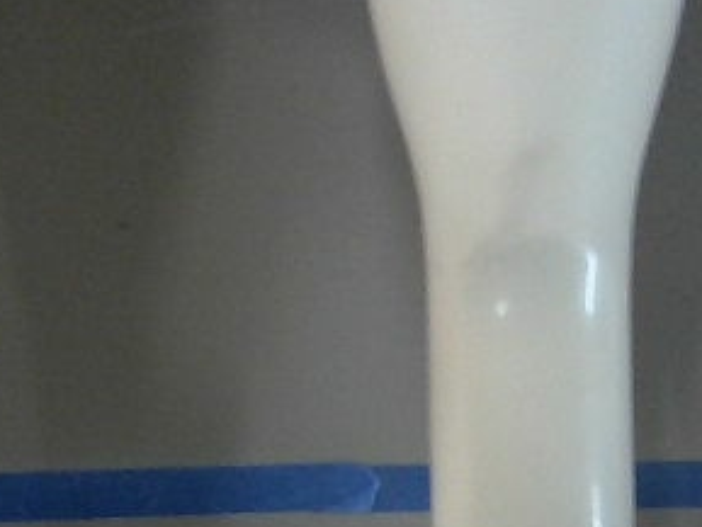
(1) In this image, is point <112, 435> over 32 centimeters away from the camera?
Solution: no
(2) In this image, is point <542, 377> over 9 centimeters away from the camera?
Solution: yes
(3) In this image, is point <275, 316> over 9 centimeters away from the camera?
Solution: yes
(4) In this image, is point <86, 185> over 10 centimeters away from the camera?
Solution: yes
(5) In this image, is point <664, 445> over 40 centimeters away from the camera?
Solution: no
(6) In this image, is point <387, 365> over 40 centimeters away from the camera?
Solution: no
